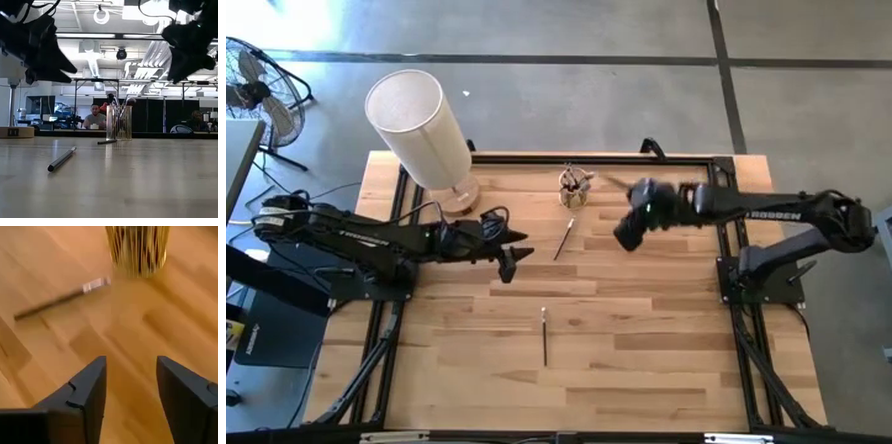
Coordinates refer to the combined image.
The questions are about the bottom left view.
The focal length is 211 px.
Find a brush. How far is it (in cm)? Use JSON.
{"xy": [62, 298], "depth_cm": 29.1}
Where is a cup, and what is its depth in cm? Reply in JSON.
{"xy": [137, 239], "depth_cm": 23.3}
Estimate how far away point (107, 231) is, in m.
0.247
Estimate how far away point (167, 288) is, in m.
0.280
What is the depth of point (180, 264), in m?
0.287
